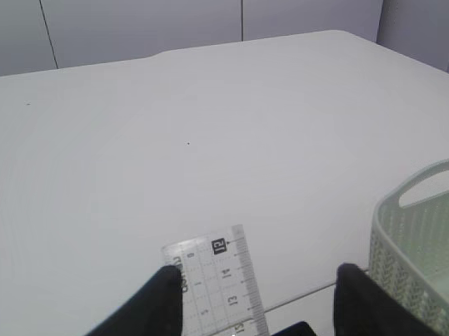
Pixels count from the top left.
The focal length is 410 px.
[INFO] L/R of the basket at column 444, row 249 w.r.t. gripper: right
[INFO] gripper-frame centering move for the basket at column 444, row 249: 14 cm to the right and 8 cm down
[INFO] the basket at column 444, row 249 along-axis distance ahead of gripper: 17 cm
